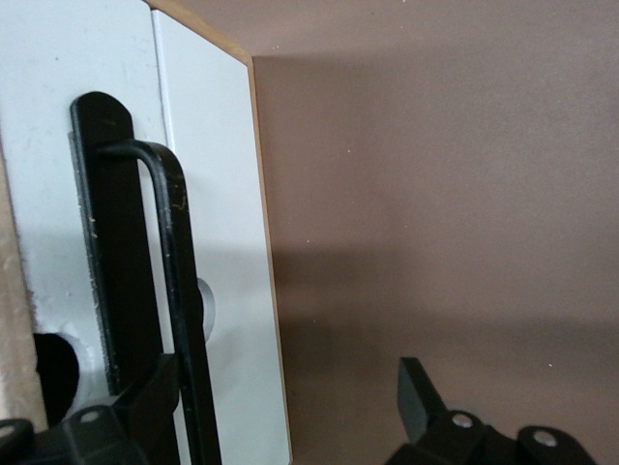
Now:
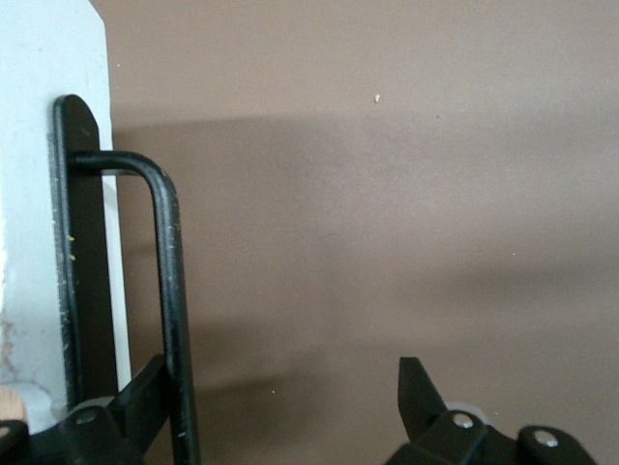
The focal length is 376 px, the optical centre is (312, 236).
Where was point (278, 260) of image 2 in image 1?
[576, 223]
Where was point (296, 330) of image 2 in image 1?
[589, 305]
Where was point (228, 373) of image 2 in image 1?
[501, 338]
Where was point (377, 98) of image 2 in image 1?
out of view
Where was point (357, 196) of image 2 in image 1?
out of view
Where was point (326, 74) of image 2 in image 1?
out of view
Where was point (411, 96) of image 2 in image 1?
out of view
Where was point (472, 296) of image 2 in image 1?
out of view
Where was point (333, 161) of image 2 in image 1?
out of view
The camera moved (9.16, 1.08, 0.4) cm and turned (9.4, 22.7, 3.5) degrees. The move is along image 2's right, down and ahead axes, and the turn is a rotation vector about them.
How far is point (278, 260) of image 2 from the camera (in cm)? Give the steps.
Match in image 1: (576, 223)
Lens distortion: small
Without the rotation = (576, 223) rotated by (-9.4, -22.7, -3.5) degrees = (396, 273)
Disparity in x = 396 − 278 = 118 px
Pixels from centre = 396 − 312 = 84 px
Depth = (focal length × move right − pixels from centre × move ahead) ÷ disparity = (376 × 9.16 − 84 × 0.4) ÷ 118 = (3444.16 − 33.6) ÷ 118 = 3410.56 ÷ 118 = 28.9 cm
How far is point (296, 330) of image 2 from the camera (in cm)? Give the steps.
Match in image 1: (589, 305)
Lens distortion: small
Without the rotation = (589, 305) rotated by (-9.4, -22.7, -3.5) degrees = (414, 343)
Disparity in x = 414 − 296 = 118 px
Pixels from centre = 414 − 312 = 102 px
Depth = (focal length × move right − pixels from centre × move ahead) ÷ disparity = (376 × 9.16 − 102 × 0.4) ÷ 118 = (3444.16 − 40.8) ÷ 118 = 3403.36 ÷ 118 = 28.8 cm
